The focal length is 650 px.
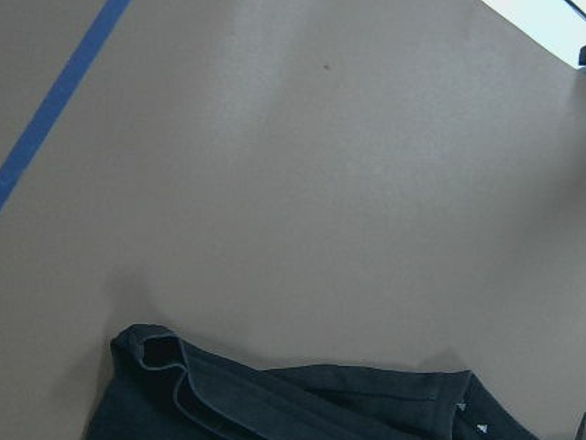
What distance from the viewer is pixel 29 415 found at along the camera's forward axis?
1.024 feet

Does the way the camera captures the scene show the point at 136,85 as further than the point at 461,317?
No

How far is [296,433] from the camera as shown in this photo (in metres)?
0.35

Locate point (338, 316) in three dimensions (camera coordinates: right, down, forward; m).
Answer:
(0.027, 0.056, 0.378)

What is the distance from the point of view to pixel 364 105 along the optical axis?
41.1 centimetres

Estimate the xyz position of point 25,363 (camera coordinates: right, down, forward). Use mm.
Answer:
(-126, 68, 315)

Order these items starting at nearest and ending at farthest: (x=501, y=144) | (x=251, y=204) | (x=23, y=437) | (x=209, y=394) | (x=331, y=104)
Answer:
(x=23, y=437), (x=209, y=394), (x=251, y=204), (x=331, y=104), (x=501, y=144)

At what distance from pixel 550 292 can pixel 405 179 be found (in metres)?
0.13

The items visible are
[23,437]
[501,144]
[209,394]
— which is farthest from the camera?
[501,144]

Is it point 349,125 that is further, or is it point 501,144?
point 501,144

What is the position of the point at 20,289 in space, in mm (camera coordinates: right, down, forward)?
(-130, 33, 320)

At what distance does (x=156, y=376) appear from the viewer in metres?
0.33

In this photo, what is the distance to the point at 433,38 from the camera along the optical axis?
441 mm

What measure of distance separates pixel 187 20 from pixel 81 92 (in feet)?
0.24

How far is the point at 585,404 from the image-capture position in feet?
1.42

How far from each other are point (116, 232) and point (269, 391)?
0.382 feet

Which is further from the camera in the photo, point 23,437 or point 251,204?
point 251,204

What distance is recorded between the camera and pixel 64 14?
0.35 m

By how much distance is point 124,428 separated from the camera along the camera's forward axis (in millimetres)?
323

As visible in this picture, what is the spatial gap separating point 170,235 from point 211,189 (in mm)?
34

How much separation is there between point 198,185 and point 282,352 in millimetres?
104

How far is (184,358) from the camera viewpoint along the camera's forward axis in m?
0.33

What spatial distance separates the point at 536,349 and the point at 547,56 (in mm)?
218
